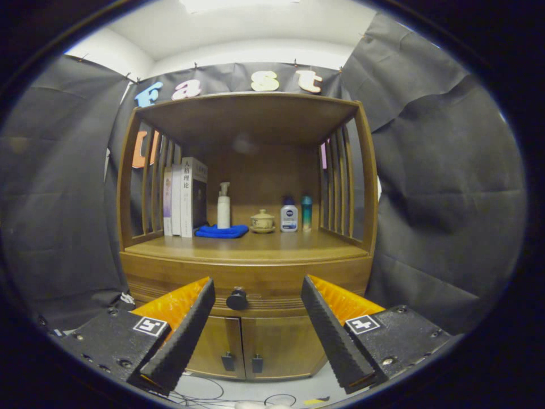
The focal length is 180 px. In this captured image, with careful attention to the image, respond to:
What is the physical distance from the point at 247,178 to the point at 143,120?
1.770 ft

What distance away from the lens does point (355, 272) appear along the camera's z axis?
0.36 m

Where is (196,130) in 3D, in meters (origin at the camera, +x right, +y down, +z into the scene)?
(-0.251, -0.290, 0.533)

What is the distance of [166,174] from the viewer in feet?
1.82

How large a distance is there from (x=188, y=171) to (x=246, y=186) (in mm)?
311

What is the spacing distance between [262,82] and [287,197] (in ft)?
2.81

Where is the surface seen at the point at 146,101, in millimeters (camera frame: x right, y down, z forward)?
(-821, -803, 803)

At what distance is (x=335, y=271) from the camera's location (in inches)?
14.11

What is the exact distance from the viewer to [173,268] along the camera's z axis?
12.95 inches

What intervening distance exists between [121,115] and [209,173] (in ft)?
3.22

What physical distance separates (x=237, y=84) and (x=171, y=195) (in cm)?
89.2

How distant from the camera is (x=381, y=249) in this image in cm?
87.4

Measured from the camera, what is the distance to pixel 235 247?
466 millimetres

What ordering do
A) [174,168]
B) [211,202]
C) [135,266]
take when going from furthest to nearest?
[211,202], [174,168], [135,266]

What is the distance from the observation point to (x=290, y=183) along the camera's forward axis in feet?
2.76

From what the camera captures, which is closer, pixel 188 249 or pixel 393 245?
pixel 188 249

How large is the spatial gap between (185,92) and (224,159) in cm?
63.9

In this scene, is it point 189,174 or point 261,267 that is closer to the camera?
point 261,267

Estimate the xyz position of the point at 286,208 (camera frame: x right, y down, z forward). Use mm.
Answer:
(64, 21, 800)

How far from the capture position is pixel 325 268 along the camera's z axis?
0.36 m

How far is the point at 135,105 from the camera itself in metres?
0.82

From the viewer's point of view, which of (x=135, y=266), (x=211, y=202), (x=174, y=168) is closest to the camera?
(x=135, y=266)
